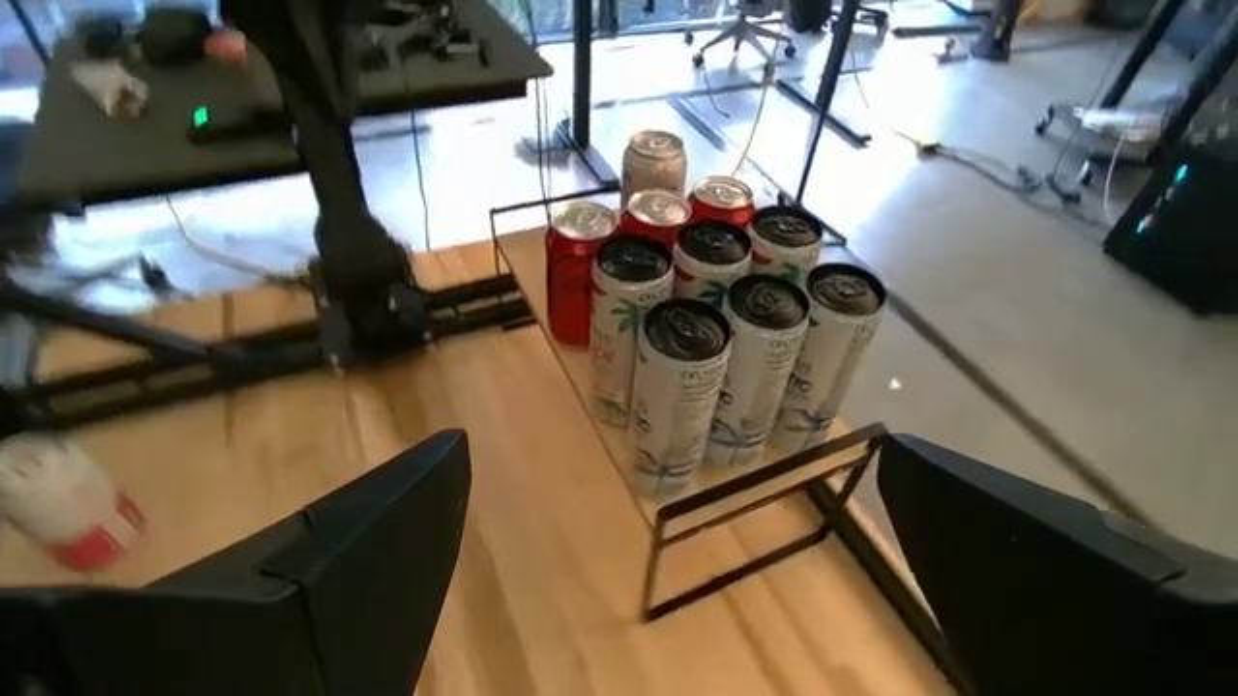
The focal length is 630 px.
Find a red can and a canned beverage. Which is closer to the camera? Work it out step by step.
Red can: at (587, 221), depth ≈ 51.8 cm
Canned beverage: at (633, 279), depth ≈ 41.8 cm
Comparison: 41.8 < 51.8
Answer: canned beverage
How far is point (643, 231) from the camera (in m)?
0.51
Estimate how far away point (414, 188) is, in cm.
252.8
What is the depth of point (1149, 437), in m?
1.91
